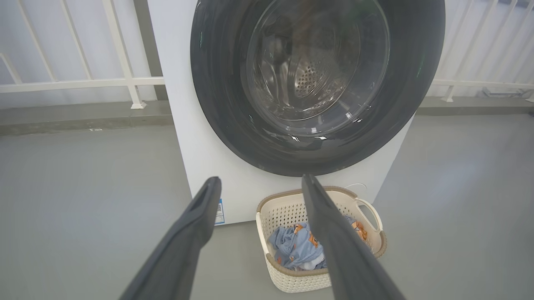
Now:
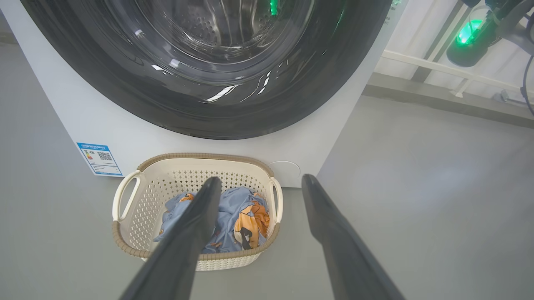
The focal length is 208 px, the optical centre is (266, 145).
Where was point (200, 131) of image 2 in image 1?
[304, 171]
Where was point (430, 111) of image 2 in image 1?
[430, 118]
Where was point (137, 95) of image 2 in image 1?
[266, 153]
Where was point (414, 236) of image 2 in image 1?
[467, 223]
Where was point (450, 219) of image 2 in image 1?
[487, 204]
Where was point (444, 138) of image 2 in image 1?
[451, 139]
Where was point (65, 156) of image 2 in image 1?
[163, 219]
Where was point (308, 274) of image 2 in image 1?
[406, 271]
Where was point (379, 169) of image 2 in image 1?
[415, 176]
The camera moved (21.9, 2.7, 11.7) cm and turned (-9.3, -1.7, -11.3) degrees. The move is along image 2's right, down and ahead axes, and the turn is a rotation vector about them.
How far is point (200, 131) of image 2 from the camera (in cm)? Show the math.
Same point in image 1: (304, 171)
Lens distortion: small
Without the rotation = (304, 171) rotated by (9.3, 1.7, 11.3) degrees = (307, 145)
Shift in x = 307 - 200 = 107 px
Pixels from centre = 307 - 266 = 41 px
Depth = (focal length * move right - pixels from centre * move ahead) / shift = (208 * 21.9 - 41 * 11.7) / 107 = (4555.2 - 479.7) / 107 = 4075.5 / 107 = 38.1 cm
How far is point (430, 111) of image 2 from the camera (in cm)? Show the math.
Same point in image 1: (430, 118)
Lens distortion: small
Without the rotation = (430, 118) rotated by (9.3, 1.7, 11.3) degrees = (450, 117)
Shift in x = 450 - 430 = 20 px
Pixels from centre = 450 - 266 = 184 px
Depth = (focal length * move right - pixels from centre * move ahead) / shift = (208 * 21.9 - 184 * 11.7) / 20 = (4555.2 - 2152.8) / 20 = 2402.4 / 20 = 120.1 cm
